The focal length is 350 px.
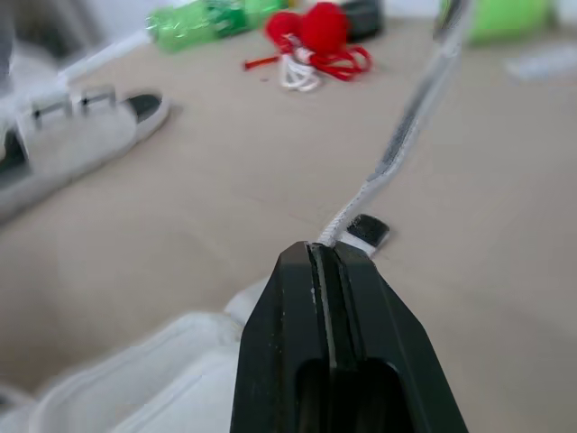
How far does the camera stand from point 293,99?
0.376 metres

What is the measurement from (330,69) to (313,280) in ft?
1.221

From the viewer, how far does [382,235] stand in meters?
0.206

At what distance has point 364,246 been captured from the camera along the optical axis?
20.3 cm

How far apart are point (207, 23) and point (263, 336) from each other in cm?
64.2

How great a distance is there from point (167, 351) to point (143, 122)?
293mm

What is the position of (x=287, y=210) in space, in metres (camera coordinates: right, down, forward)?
(-0.002, -0.005, 0.251)

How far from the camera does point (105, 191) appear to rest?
327mm

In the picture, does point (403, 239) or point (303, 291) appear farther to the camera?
point (403, 239)

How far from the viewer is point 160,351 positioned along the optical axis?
0.519 ft

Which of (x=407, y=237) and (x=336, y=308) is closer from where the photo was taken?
(x=336, y=308)

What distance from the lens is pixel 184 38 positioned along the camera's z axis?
599 millimetres

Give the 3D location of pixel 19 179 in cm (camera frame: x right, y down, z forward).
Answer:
(-24.4, -3.5, 31.6)

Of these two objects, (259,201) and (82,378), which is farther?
(259,201)

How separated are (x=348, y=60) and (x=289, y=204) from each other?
236mm

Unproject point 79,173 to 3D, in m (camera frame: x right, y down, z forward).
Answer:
(-0.208, -0.044, 0.347)

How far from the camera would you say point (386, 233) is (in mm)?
208

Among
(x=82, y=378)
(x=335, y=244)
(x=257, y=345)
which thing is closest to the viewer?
(x=257, y=345)

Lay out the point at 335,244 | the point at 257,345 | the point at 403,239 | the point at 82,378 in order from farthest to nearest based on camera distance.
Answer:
the point at 403,239 > the point at 82,378 > the point at 335,244 > the point at 257,345

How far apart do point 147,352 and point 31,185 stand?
25.4cm

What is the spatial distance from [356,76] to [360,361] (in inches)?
14.67

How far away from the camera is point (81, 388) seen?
0.479ft

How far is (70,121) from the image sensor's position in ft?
1.079
